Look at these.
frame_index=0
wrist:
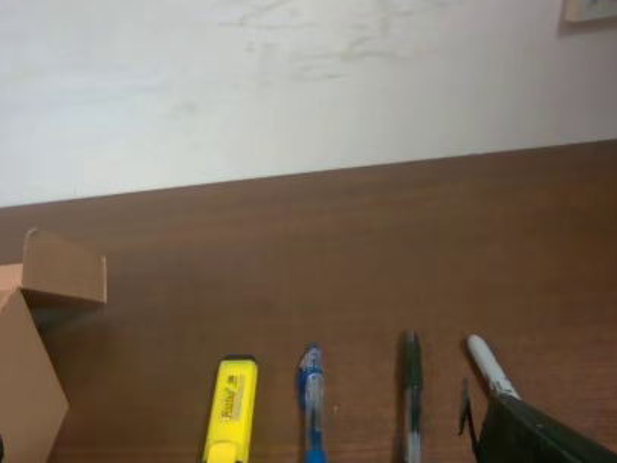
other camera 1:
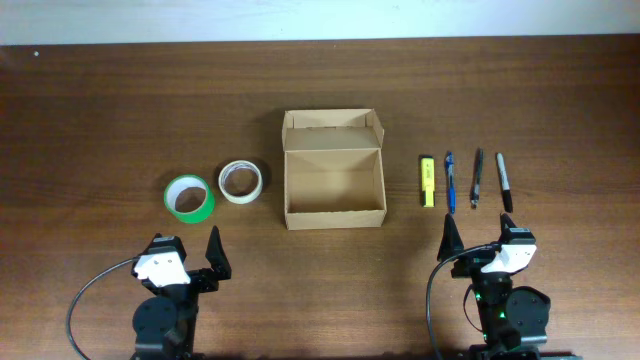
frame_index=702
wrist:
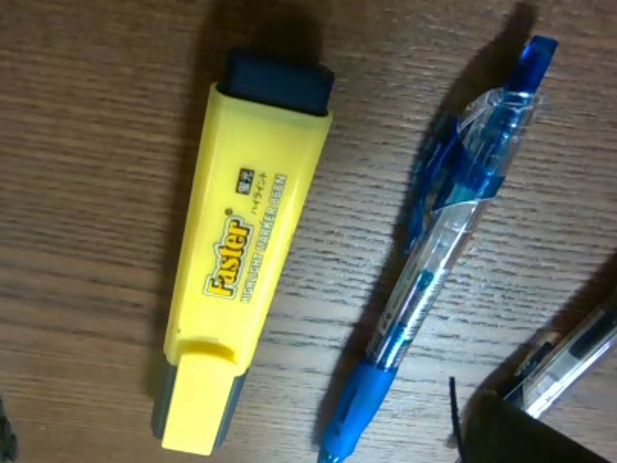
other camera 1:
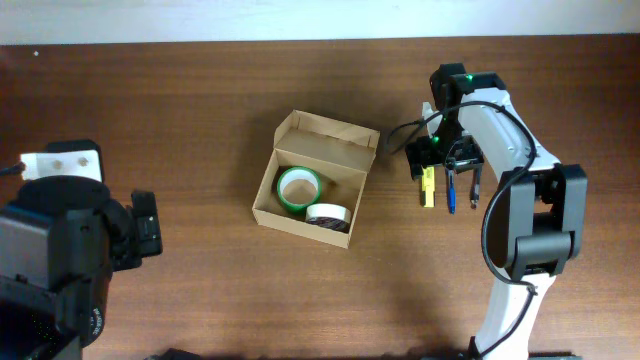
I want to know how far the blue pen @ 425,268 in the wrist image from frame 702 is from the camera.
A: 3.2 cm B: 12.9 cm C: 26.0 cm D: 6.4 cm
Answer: B: 12.9 cm
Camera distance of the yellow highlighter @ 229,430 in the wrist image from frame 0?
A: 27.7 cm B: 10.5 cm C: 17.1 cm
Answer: A: 27.7 cm
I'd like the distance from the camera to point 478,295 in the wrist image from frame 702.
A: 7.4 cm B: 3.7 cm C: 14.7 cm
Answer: C: 14.7 cm
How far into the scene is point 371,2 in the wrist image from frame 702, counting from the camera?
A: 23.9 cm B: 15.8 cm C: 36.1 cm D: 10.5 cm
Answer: D: 10.5 cm
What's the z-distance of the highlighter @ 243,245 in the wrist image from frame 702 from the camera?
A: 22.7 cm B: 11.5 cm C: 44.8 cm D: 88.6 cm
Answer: B: 11.5 cm
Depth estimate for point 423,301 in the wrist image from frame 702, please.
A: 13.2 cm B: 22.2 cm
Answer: A: 13.2 cm
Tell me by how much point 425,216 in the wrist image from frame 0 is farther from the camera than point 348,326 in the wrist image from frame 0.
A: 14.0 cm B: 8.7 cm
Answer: A: 14.0 cm
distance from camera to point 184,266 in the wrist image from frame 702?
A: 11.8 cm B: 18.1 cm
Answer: A: 11.8 cm
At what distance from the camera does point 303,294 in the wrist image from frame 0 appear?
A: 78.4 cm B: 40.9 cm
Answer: B: 40.9 cm
